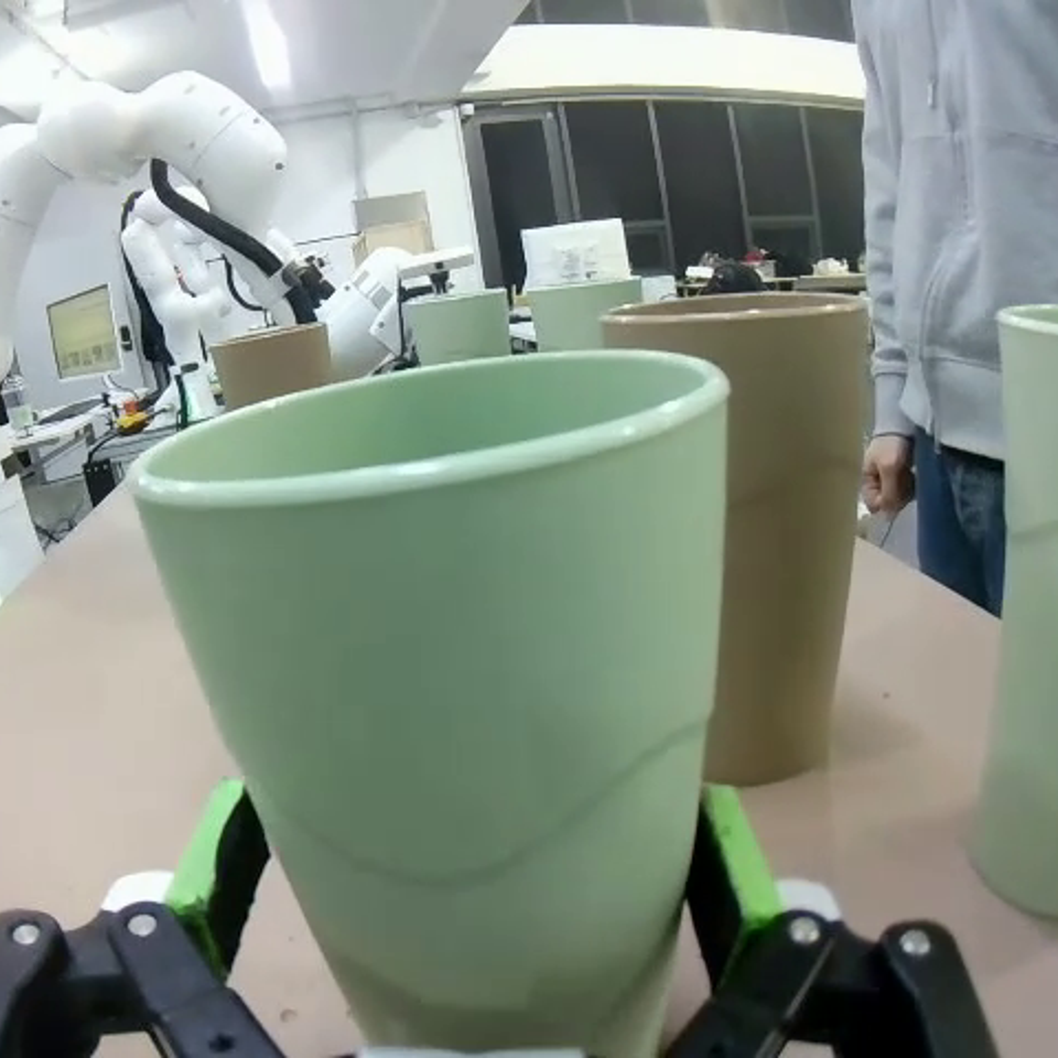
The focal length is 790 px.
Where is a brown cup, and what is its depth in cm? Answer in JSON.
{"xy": [276, 362], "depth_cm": 52.7}
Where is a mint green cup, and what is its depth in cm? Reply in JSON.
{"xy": [444, 574], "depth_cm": 6.9}
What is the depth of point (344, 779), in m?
0.082
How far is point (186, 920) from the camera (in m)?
0.094
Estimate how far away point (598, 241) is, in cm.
511.1
